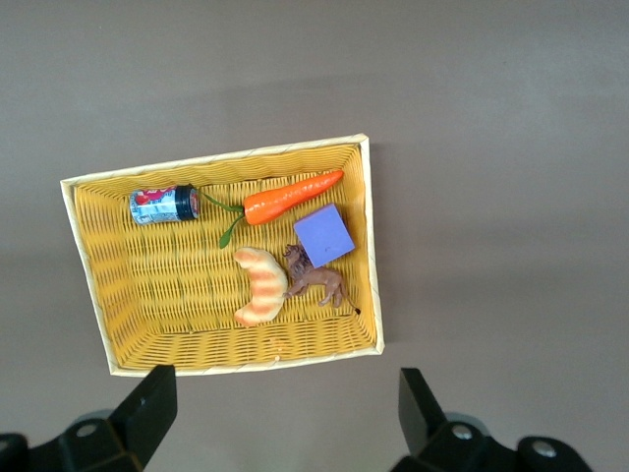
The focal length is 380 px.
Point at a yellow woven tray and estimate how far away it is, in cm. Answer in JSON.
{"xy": [167, 290], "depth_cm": 56.6}
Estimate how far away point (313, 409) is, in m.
0.607
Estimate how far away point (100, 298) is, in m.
0.518
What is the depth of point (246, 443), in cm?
62.2
